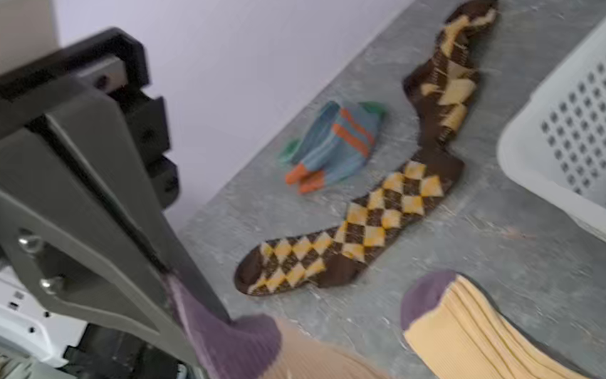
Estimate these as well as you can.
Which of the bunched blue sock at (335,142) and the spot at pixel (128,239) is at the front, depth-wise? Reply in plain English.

The spot at pixel (128,239) is the nearer one.

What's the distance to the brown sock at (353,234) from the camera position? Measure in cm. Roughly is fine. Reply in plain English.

The depth is 54 centimetres.

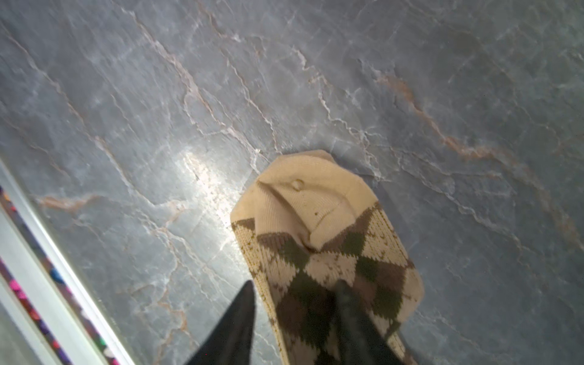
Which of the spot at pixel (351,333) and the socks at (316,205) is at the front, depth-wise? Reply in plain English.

The spot at pixel (351,333) is the nearer one.

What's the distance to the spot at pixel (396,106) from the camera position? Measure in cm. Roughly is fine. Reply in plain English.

The depth is 13 centimetres.

